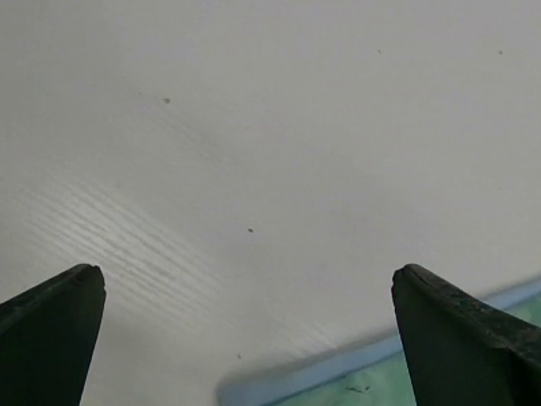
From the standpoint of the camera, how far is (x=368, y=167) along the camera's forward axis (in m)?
0.307

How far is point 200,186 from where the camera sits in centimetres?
28.1

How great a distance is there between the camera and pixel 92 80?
280 mm

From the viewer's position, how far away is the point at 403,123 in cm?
32.0

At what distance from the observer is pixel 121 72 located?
285mm

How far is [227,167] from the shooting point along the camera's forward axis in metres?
0.287

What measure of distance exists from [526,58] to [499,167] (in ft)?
0.274

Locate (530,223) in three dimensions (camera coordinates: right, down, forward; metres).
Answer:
(0.161, 0.013, 0.325)

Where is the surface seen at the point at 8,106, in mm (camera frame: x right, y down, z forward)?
(-132, -49, 267)

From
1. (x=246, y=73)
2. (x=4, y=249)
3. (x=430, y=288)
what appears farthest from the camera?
(x=246, y=73)

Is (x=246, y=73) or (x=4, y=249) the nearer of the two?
(x=4, y=249)

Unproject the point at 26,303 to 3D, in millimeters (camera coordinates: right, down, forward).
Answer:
(-51, 21, 110)

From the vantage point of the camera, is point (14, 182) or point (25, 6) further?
point (25, 6)

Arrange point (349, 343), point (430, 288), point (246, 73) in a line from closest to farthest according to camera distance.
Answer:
point (430, 288), point (349, 343), point (246, 73)

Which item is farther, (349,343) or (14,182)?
(349,343)

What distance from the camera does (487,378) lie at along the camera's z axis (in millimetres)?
90

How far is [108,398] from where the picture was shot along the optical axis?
0.246 meters

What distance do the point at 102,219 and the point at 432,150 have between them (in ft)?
0.637

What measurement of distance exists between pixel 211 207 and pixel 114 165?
2.14 inches

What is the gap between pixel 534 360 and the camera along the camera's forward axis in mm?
80

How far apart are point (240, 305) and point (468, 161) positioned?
0.166m

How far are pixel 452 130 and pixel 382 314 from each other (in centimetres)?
12.3

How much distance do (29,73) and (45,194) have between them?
0.213 feet
